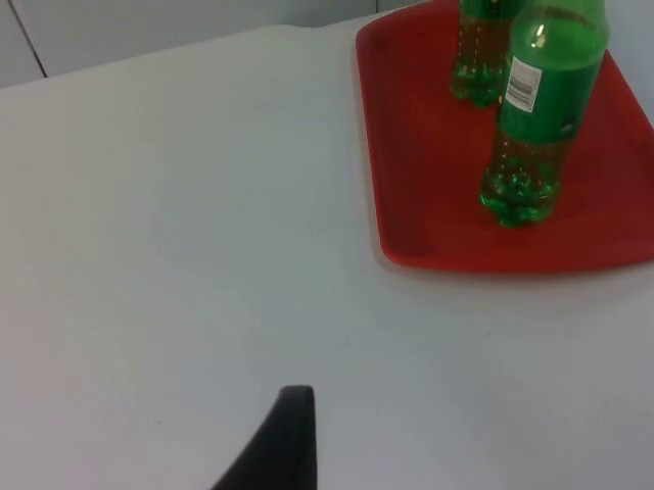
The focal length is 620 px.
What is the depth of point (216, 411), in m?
0.427
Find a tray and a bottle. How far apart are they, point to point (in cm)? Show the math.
Tray: pixel (430, 140), depth ≈ 58.9 cm
Bottle: pixel (559, 36), depth ≈ 39.2 cm
Offset across the image ≈ 5.5 cm
Depth offset = 58.9 − 39.2 = 19.7 cm
Distance = √(offset across the image² + depth offset²) = √(5.5² + 19.7²) = 20.5 cm
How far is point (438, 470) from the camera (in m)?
0.393
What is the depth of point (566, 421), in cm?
40.9
